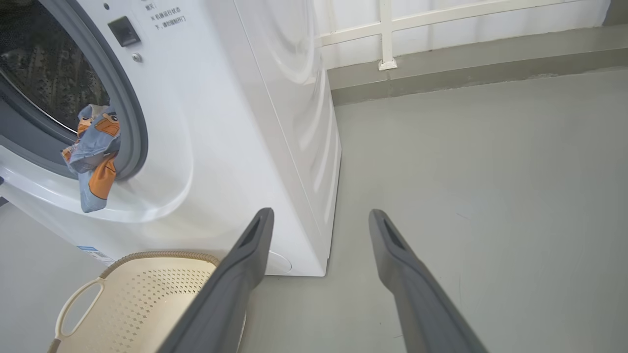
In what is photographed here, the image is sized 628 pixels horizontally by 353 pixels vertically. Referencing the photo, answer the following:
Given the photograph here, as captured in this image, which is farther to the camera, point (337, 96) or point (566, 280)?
point (337, 96)

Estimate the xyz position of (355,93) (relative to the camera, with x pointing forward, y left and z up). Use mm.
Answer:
(877, -153, 301)

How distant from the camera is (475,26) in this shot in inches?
34.03

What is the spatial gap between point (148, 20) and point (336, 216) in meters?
0.457

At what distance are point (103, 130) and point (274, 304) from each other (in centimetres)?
38.8

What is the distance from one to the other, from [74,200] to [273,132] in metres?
0.401

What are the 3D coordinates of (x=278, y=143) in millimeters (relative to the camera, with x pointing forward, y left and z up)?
(271, 40, 36)

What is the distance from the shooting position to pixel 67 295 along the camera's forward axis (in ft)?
1.896

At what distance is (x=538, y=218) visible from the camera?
16.39 inches

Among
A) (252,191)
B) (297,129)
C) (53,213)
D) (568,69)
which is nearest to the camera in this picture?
(252,191)

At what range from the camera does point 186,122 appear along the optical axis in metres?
0.237

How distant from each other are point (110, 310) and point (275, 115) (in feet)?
1.592

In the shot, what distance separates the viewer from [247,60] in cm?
21.5

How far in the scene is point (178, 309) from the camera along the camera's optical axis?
48.0 centimetres

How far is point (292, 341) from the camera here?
1.236ft

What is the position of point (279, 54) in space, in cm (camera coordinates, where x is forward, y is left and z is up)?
(28.7, 4.2, 14.6)

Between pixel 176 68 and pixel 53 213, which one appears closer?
pixel 176 68

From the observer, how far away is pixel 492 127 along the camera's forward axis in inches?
24.67

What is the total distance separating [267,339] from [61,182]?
426 millimetres

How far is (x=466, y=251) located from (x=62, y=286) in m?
0.987

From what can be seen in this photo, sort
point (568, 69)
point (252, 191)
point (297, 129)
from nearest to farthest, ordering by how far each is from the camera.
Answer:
1. point (252, 191)
2. point (297, 129)
3. point (568, 69)

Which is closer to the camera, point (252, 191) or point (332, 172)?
point (252, 191)

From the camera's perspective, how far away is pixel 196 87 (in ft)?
0.675
